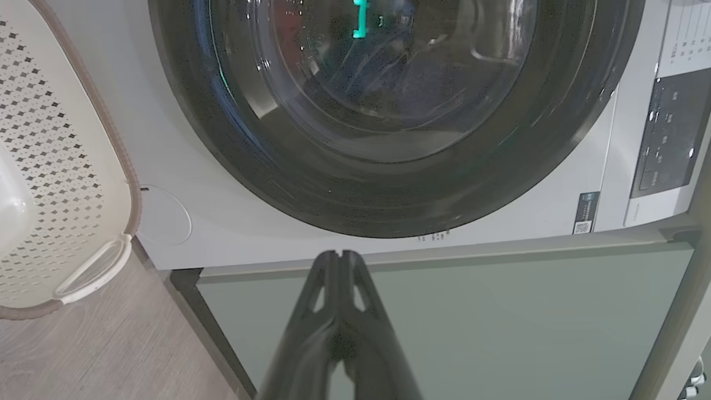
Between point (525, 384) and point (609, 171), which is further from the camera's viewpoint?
point (525, 384)

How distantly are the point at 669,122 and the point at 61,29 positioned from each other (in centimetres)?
68.4

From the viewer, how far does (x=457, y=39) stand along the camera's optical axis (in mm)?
430

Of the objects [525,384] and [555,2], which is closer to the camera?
[555,2]

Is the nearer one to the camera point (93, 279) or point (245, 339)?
point (93, 279)

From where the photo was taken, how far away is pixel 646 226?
0.546 meters

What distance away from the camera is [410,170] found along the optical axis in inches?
19.56

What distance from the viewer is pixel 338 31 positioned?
1.473ft

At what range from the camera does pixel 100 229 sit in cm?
45.4

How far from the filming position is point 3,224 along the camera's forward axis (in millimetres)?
434

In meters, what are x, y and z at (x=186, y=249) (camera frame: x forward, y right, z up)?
(0.622, -0.278, -0.082)

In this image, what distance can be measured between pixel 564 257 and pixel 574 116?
234 millimetres

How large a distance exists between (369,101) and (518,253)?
304 mm

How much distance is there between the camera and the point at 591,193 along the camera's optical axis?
0.496 m

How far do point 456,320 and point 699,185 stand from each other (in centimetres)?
38.6

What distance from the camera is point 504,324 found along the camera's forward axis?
2.069ft

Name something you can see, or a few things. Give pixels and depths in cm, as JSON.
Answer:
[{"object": "door", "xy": [245, 176], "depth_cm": 48.2}]

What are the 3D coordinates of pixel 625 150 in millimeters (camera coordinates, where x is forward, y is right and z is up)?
(467, 327, 60)
